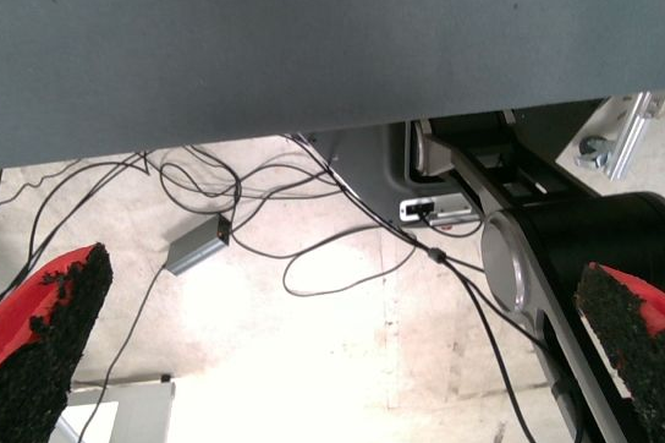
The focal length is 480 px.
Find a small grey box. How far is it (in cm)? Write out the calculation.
Position in the image: (205, 239)
Edge pixels: (165, 263), (230, 224)
Apparent size = sqrt((230 - 165)**2 + (263 - 224)**2) = 76 px
True size ~ 22.5 cm
Depth = focal length * true size / apparent size = 480 * 22.5 / 76 = 142.1 cm
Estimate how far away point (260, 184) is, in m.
1.325
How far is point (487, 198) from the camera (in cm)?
60.6
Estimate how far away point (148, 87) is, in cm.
17.7
